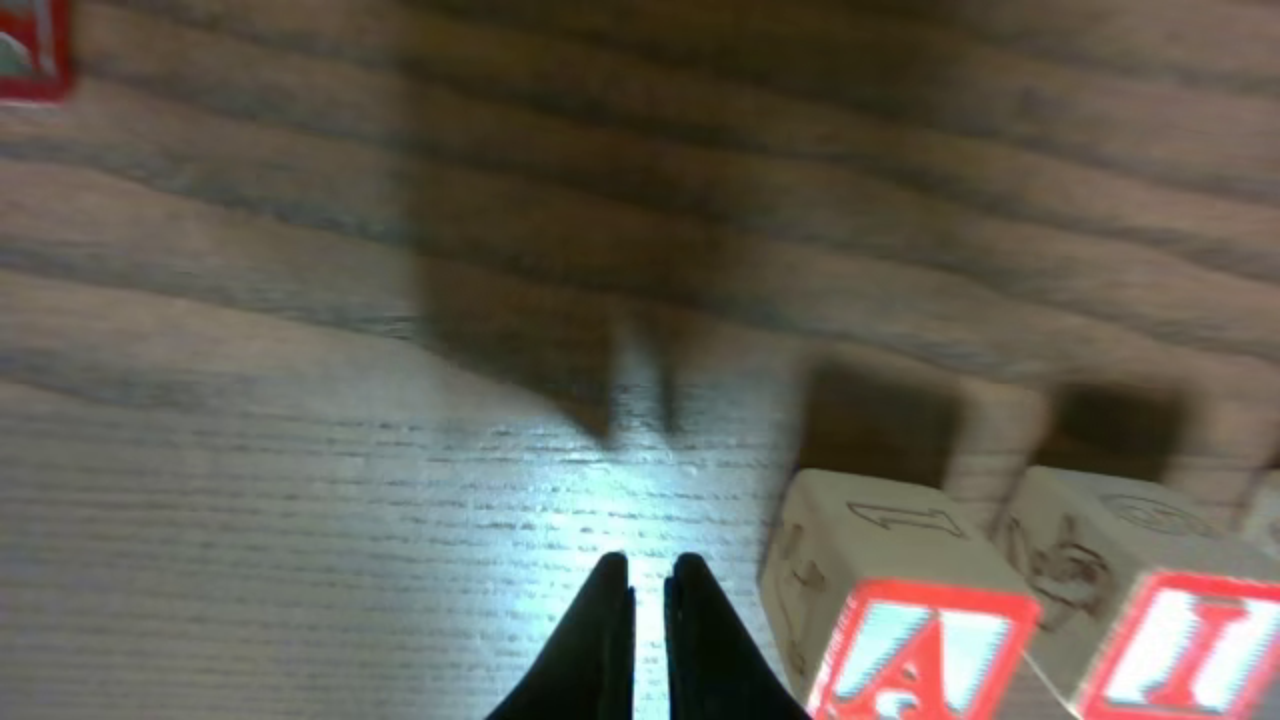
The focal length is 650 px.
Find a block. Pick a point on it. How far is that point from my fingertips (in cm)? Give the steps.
Where the fingertips would meet: at (638, 590), depth: about 9.5 cm
Block: at (901, 607), depth: about 9.1 cm
Forward = object depth - fingertip depth = 9.1 - 9.5 = -0.4 cm
Right of the fingertips: about 3.7 cm
Down from the fingertips: about 0.1 cm
Straight-line distance = sqrt(forward^2 + right^2 + down^2) = sqrt((-0.4)^2 + 3.7^2 + 0.1^2) = 3.7 cm
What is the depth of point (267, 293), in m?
0.099
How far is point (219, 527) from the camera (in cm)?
11.2
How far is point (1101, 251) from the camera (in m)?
0.106
